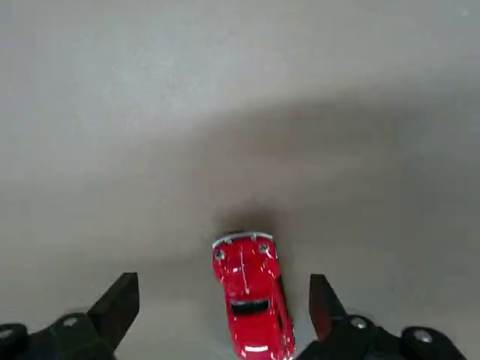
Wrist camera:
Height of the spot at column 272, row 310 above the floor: 1 inch
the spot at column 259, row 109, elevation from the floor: 0 inches
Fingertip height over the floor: 2 inches
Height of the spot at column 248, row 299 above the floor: 1 inch
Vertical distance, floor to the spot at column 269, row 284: 1 inch
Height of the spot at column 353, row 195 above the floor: 0 inches
